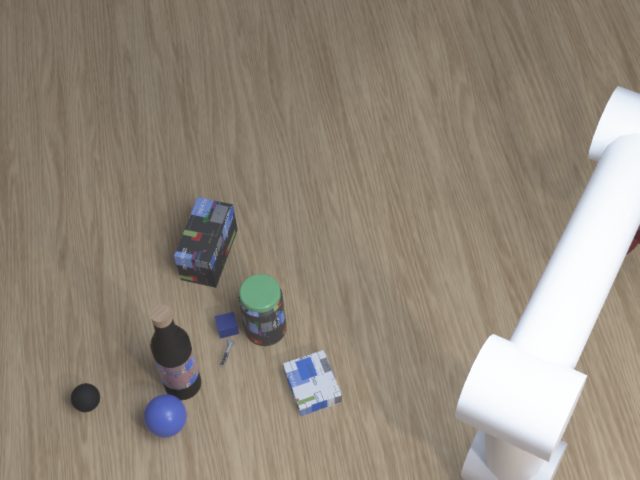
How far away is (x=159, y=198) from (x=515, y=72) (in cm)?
71.1

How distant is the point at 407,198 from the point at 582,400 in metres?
0.470

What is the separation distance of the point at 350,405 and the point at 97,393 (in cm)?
39.9

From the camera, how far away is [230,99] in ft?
7.073

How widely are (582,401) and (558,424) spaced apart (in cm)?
63.8

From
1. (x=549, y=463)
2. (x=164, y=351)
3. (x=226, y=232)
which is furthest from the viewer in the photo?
(x=226, y=232)

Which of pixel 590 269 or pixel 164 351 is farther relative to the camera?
pixel 164 351

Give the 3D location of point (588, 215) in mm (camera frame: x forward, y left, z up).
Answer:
(1347, -316, 29)

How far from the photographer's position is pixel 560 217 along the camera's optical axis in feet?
6.501

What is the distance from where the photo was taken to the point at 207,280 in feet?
6.290

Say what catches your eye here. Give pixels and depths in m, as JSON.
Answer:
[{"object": "block", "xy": [227, 324], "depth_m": 1.862}, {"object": "box", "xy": [312, 383], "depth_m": 1.796}]

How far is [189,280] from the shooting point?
193.5 centimetres

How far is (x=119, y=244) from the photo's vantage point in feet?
6.522

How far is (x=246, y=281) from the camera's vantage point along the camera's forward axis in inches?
70.47

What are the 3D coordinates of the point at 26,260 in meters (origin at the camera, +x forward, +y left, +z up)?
(1.978, 0.508, -0.035)

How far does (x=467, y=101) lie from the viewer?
6.988 feet

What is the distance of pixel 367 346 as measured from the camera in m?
1.860

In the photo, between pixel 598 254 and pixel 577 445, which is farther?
pixel 577 445
